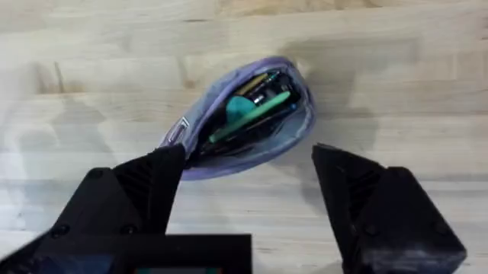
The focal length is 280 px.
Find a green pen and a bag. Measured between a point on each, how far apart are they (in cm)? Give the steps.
Green pen: at (280, 98), depth ≈ 32.9 cm
Bag: at (217, 166), depth ≈ 30.9 cm
Offset across the image ≈ 10.6 cm
Depth offset = 32.9 − 30.9 = 2.0 cm
Distance = √(offset across the image² + depth offset²) = √(10.6² + 2.0²) = 10.8 cm
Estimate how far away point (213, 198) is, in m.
0.42
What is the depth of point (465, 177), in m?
0.36
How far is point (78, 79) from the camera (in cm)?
41.1
